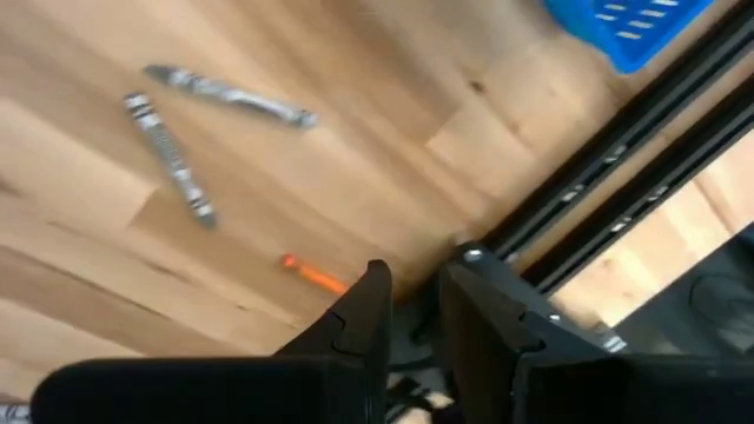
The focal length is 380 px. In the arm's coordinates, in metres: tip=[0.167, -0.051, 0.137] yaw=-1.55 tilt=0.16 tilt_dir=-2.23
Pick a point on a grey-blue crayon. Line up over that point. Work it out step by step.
Grey-blue crayon: at (139, 107)
Spot straight below the gripper: (371, 135)
Offset right in the image ≈ -0.130 m
Offset up in the image ≈ 0.023 m
Image right, in the arm's axes = (cos(yaw), sin(yaw)) = (cos(-1.55), sin(-1.55)) = (0.021, -1.000)
Image up, in the arm's axes = (-sin(yaw), cos(yaw)) = (1.000, 0.021)
Move = offset right · image right + offset up · image up = -0.130 · (0.021, -1.000) + 0.023 · (1.000, 0.021) = (0.020, 0.130) m
Goal = tip + move = (0.167, -0.051) + (0.020, 0.130) = (0.187, 0.079) m
Distance to move = √(0.020² + 0.130²) = 0.132 m
Lined up before the move (within 0.02 m)? 0.132 ≥ 0.02, so no
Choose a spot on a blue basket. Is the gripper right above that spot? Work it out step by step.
Blue basket: at (629, 27)
Spot straight below the gripper: (371, 135)
Offset right in the image ≈ 0.134 m
Offset up in the image ≈ 0.063 m
Image right, in the arm's axes = (cos(yaw), sin(yaw)) = (cos(-1.55), sin(-1.55)) = (0.021, -1.000)
Image up, in the arm's axes = (-sin(yaw), cos(yaw)) = (1.000, 0.021)
Move = offset right · image right + offset up · image up = 0.134 · (0.021, -1.000) + 0.063 · (1.000, 0.021) = (0.066, -0.133) m
Goal = tip + move = (0.167, -0.051) + (0.066, -0.133) = (0.233, -0.184) m
Distance to move = √(0.066² + (-0.133)²) = 0.148 m
Lined up (within 0.02 m)? 0.148 ≥ 0.02, so no
